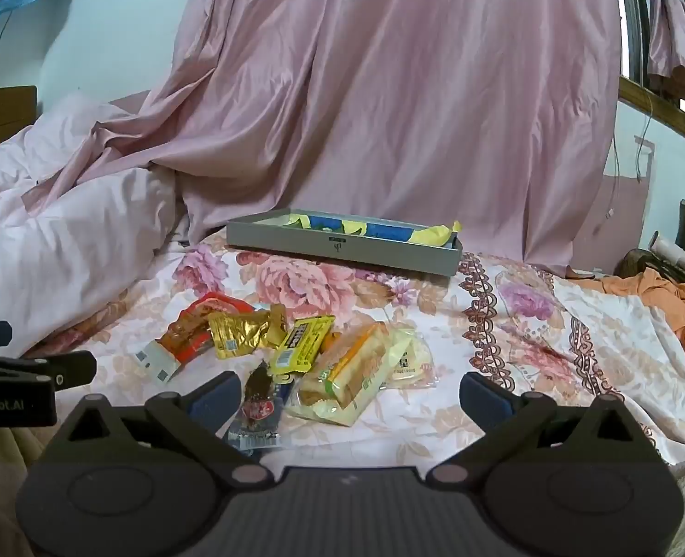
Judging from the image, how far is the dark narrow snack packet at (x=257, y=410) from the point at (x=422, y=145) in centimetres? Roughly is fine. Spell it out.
sixty-one centimetres
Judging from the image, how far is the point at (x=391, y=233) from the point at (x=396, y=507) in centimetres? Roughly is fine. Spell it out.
sixty-five centimetres
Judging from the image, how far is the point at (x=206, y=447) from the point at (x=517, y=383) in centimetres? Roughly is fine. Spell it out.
thirty-nine centimetres
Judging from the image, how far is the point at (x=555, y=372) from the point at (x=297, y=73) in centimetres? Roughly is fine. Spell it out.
seventy-one centimetres
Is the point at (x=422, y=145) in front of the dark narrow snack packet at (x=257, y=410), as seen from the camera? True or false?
false
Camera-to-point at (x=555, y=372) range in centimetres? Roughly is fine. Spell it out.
thirty-seven centimetres
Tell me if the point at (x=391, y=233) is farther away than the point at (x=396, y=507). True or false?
true
